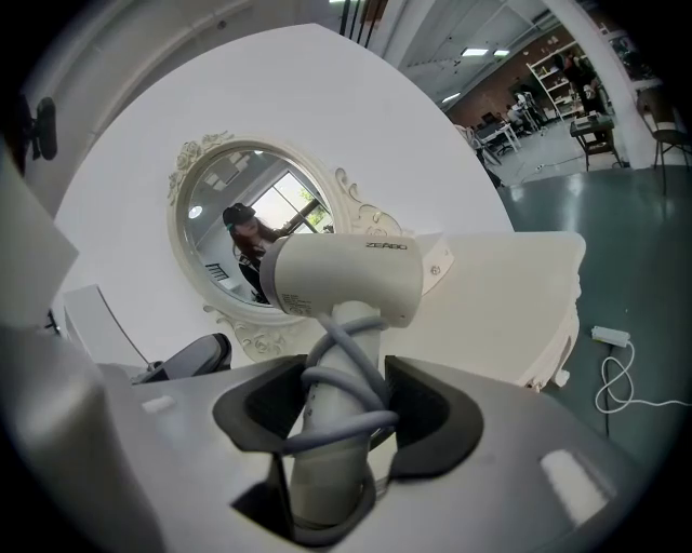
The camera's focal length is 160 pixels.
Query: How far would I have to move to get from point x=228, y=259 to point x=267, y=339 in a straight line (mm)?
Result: ~281 mm.
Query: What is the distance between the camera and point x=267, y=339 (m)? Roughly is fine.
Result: ~0.47 m.
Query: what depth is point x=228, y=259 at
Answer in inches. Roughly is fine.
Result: ~18 in.
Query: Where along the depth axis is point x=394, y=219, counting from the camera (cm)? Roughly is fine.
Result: ~47 cm.
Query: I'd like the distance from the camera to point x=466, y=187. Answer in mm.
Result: ~513 mm.
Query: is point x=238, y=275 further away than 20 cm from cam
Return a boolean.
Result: True
